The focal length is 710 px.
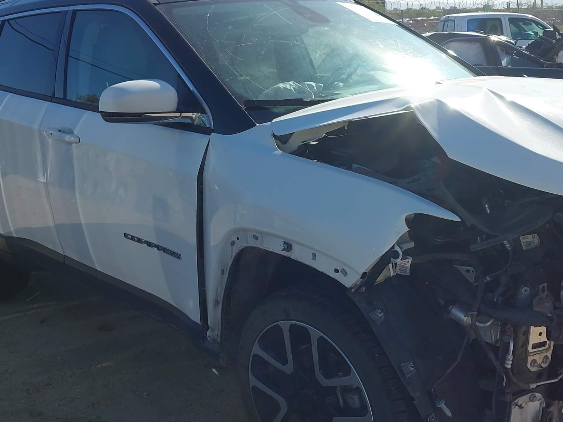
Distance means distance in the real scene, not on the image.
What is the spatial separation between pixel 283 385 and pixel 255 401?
19 cm

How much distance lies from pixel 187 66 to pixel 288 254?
104 centimetres

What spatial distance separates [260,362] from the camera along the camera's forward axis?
2959 millimetres

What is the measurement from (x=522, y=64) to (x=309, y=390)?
9672mm

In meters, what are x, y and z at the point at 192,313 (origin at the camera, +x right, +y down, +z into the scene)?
(-0.41, 0.47, 3.28)

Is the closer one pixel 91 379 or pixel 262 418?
pixel 262 418

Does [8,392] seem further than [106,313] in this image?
No

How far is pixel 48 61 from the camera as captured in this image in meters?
4.06

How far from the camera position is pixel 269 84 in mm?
3310

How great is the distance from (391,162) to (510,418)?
1055 mm

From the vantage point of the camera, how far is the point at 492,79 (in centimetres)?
347

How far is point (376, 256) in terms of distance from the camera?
240 centimetres

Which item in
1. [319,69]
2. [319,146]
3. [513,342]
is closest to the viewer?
[513,342]

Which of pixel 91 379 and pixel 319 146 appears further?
pixel 91 379

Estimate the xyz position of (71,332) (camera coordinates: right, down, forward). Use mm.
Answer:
(-1376, 801, 4718)

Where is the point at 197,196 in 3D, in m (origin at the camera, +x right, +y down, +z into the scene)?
(-0.36, -0.06, 3.05)

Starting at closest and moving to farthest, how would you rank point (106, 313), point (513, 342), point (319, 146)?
1. point (513, 342)
2. point (319, 146)
3. point (106, 313)

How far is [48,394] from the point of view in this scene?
3.96 metres

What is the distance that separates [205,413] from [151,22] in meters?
1.96

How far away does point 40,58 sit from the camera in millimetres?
4142

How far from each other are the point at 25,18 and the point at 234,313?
8.02 ft

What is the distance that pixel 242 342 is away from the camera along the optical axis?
301 centimetres

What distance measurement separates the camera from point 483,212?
255 centimetres
